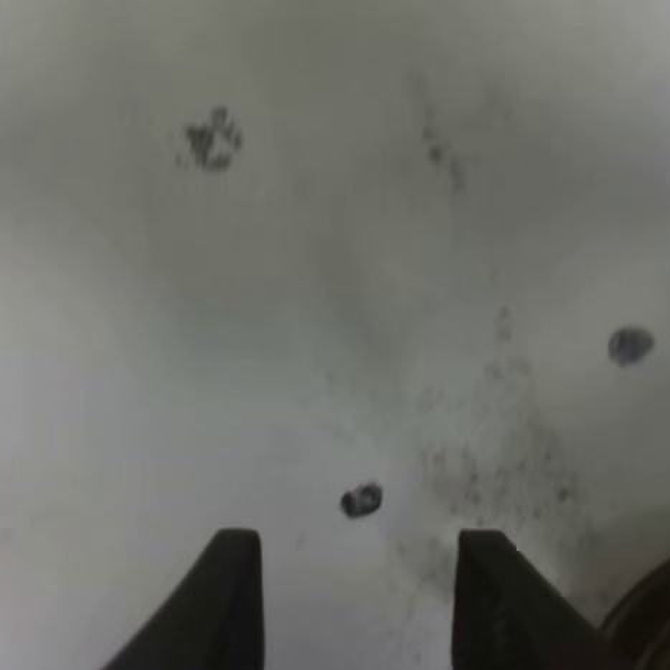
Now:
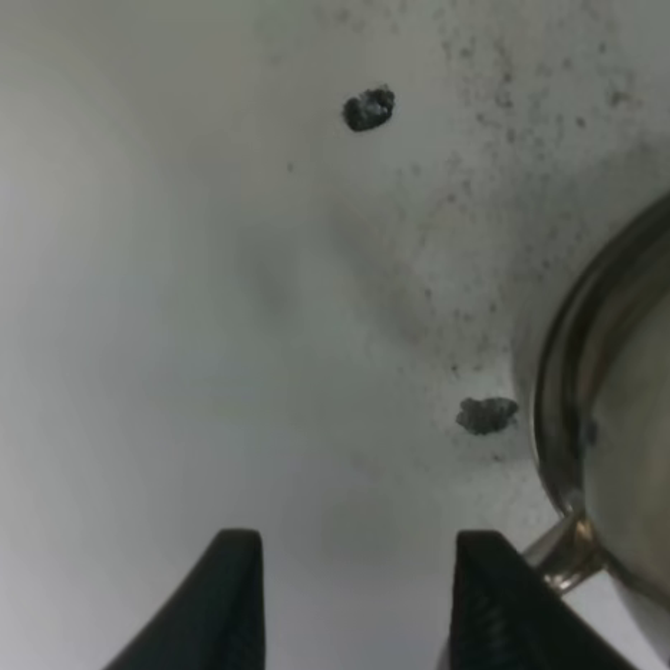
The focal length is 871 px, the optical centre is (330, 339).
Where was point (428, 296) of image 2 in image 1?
[416, 658]
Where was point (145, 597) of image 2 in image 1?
out of view
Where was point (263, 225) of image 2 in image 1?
[271, 594]
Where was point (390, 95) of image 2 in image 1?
[379, 489]
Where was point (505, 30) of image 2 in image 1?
[470, 443]
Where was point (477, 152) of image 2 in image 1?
[452, 536]
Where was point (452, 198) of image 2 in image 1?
[433, 573]
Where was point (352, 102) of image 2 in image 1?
[348, 495]
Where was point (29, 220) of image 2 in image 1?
[69, 589]
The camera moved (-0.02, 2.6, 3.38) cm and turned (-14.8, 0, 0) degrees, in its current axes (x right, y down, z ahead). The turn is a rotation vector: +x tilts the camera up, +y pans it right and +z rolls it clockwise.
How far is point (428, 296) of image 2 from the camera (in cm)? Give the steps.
Match in image 1: (416, 658)
Lens distortion: small
Corrected for the turn = (416, 658) rotated by (14.8, 0, 0) degrees = (411, 420)
Disparity in y = 420 − 296 = 124 px
Pixels from centre = 420 − 339 = 81 px
Depth = (focal length × move down − pixels from centre × move ahead) / disparity = (871 × 2.6 − 81 × 3.38) / 124 = (2264.6 − 273.78) / 124 = 1990.82 / 124 = 16.1 cm
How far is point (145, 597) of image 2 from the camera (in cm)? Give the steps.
Match in image 1: out of view, so can't triangulate
Depth ≈ 19.3 cm
